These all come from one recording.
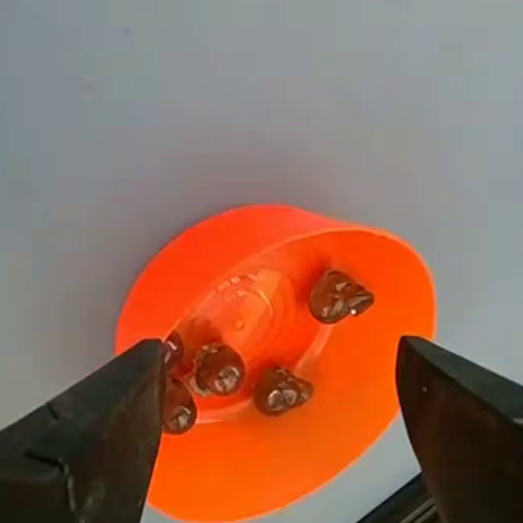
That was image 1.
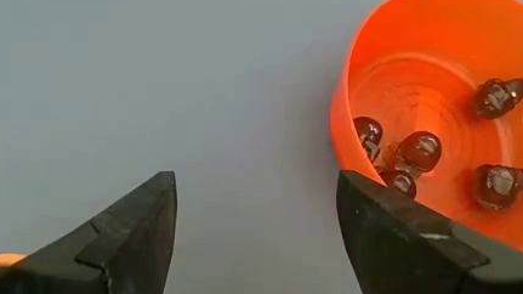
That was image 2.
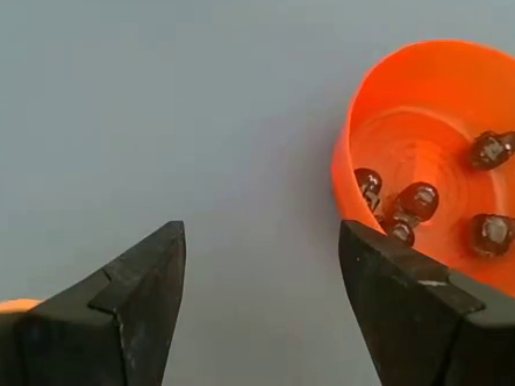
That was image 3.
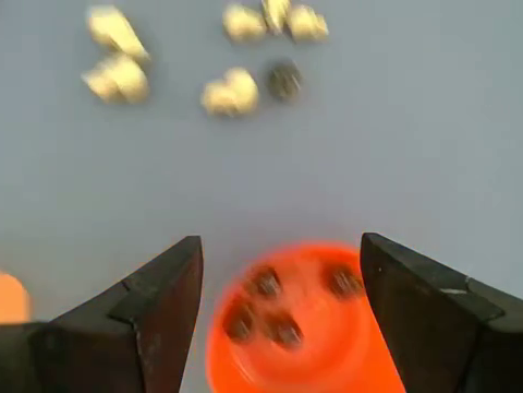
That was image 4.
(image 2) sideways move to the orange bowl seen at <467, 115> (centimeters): right 11.6
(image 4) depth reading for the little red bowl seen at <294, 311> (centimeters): 23.0
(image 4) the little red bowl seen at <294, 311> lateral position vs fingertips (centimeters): right 2.0
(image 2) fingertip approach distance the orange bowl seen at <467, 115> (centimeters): 9.7
